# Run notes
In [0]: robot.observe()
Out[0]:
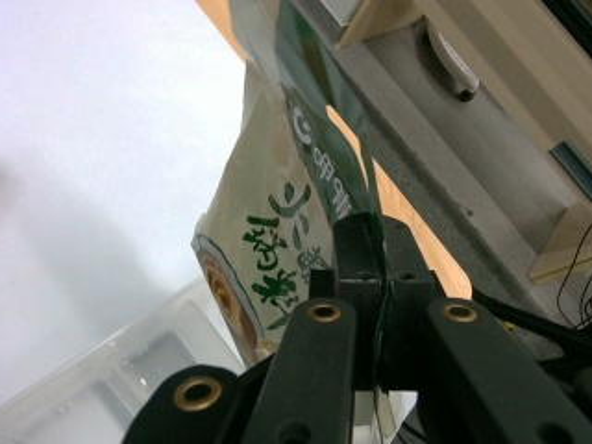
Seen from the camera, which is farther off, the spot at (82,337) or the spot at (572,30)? the spot at (572,30)
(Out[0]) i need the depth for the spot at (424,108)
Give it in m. about 1.60 metres
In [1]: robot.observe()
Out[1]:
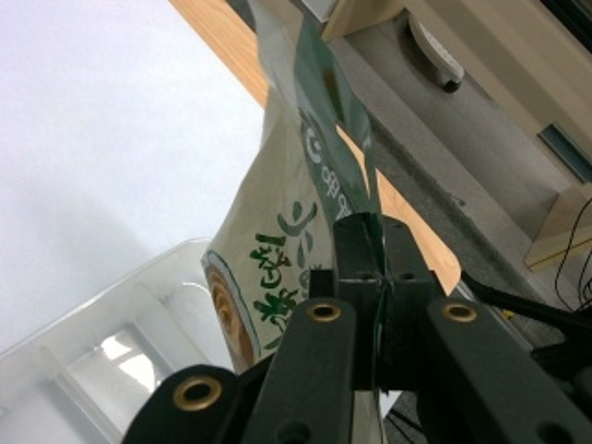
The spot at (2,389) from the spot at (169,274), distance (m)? about 0.10 metres
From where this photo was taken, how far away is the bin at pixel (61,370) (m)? about 0.24 metres
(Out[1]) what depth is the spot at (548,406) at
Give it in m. about 0.05 metres
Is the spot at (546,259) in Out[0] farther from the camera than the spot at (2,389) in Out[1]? yep
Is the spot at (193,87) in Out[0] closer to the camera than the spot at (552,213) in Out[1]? yep
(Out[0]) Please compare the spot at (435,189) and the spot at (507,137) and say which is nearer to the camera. the spot at (435,189)
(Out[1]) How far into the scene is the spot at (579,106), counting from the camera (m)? about 1.06 metres
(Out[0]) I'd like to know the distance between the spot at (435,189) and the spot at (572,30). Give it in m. about 0.72 metres
